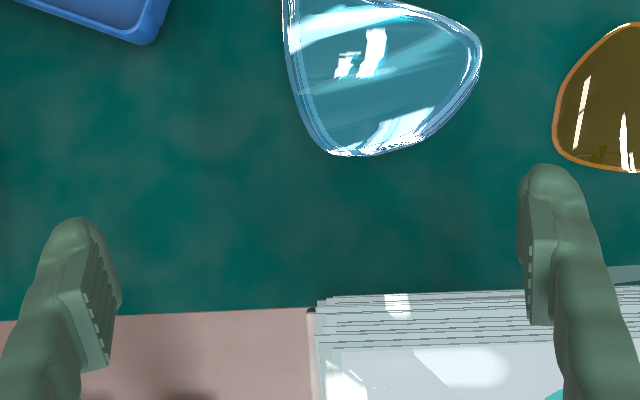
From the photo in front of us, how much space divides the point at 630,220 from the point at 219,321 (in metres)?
0.895

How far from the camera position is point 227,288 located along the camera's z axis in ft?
1.097

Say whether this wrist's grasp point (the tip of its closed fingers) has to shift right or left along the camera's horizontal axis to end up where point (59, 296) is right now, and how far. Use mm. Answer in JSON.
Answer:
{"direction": "left", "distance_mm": 62}

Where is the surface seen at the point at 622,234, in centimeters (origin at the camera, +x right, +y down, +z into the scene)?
(17.3, 2.0, 31.9)

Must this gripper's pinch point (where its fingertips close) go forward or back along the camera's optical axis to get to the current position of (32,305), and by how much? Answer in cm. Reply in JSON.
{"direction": "back", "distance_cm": 3.8}

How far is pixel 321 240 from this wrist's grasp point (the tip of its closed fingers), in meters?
0.154

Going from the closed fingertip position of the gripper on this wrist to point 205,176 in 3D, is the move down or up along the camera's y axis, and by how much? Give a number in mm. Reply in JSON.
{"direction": "up", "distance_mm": 25}

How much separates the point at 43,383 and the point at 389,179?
239 mm

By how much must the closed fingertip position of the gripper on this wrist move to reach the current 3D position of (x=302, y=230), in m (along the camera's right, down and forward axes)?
(-0.008, 0.007, 0.154)

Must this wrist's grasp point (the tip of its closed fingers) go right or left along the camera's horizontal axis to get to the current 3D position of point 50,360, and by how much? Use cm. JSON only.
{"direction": "left", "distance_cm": 5.6}

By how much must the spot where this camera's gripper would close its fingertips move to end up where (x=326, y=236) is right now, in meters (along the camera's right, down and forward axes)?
(0.007, 0.010, 0.154)

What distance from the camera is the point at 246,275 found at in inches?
13.13

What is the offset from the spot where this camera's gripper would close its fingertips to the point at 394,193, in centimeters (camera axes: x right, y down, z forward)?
(4.6, -1.5, 15.0)

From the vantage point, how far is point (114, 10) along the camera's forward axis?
0.332 metres

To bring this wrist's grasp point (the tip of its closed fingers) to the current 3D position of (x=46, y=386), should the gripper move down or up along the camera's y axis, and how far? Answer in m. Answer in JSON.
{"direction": "down", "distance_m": 0.027}

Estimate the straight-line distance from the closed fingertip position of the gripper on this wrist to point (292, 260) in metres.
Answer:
0.158

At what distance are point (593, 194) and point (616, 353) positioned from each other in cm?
24.7

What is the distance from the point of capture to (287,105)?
329mm

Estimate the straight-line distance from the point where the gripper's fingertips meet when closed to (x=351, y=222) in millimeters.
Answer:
154

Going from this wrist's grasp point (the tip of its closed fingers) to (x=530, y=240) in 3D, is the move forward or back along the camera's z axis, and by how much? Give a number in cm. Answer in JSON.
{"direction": "back", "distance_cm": 4.0}
